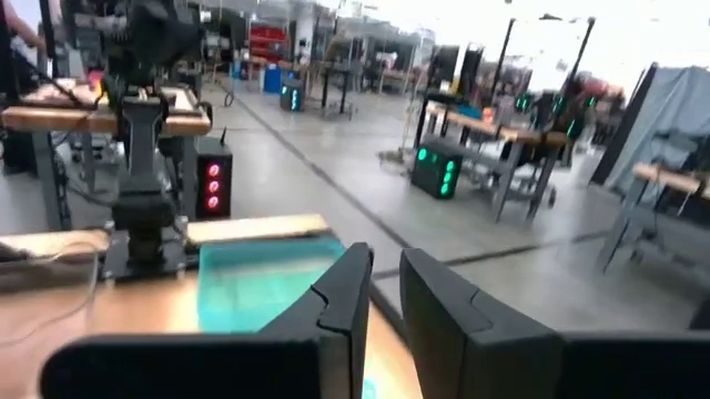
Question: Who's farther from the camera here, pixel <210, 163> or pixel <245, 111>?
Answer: Pixel <245, 111>

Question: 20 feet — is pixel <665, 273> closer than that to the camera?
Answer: Yes

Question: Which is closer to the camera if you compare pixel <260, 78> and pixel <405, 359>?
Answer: Pixel <405, 359>

